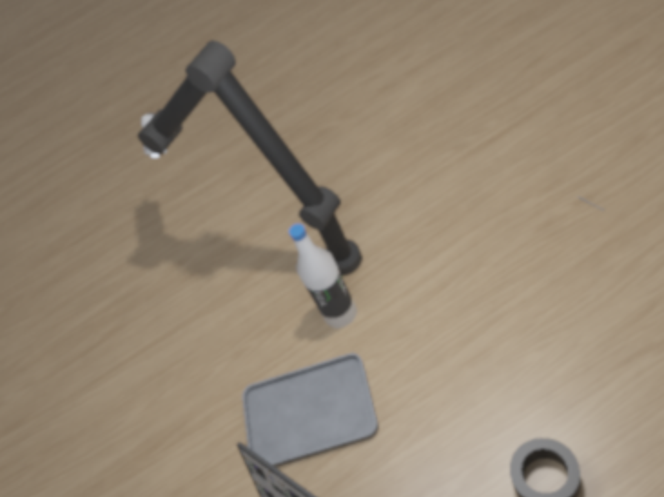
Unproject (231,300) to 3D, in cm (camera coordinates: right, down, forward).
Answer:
(-23.6, 11.9, 176.0)

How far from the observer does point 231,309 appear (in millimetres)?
1744

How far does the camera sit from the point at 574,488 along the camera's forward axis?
1.257 metres

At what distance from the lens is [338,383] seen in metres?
1.548

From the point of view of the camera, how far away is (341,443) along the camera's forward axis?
1.451 m

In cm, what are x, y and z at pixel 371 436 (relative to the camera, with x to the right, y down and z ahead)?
(7.3, 35.7, 145.2)

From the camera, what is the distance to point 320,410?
4.996ft

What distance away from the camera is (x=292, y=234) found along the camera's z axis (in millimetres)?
1417

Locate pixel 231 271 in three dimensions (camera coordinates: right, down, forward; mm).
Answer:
(-243, 53, 1813)

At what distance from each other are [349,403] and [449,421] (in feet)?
0.664

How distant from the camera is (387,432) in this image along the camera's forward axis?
4.785 feet

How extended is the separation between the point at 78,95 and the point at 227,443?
1420mm

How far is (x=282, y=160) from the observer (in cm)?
147.0

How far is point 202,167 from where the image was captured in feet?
6.774
